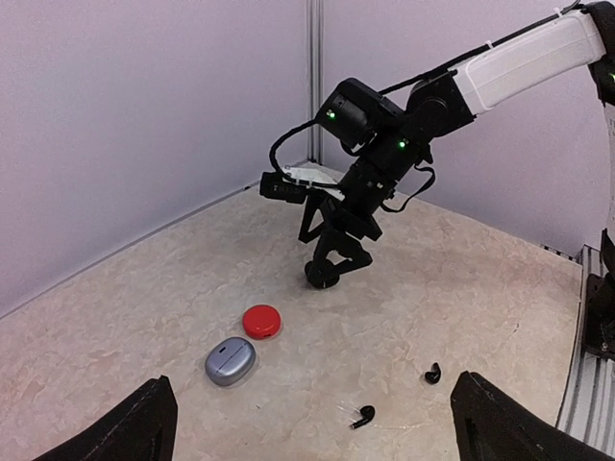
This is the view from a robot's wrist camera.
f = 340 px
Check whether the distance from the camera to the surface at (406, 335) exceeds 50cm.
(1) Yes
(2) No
(2) No
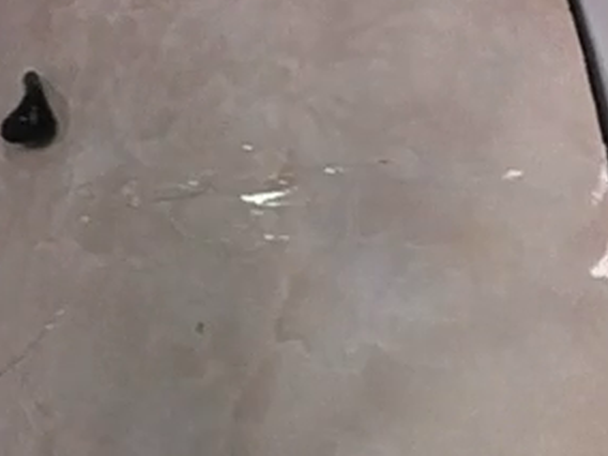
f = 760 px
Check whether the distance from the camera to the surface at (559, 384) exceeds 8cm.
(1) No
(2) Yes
(2) Yes
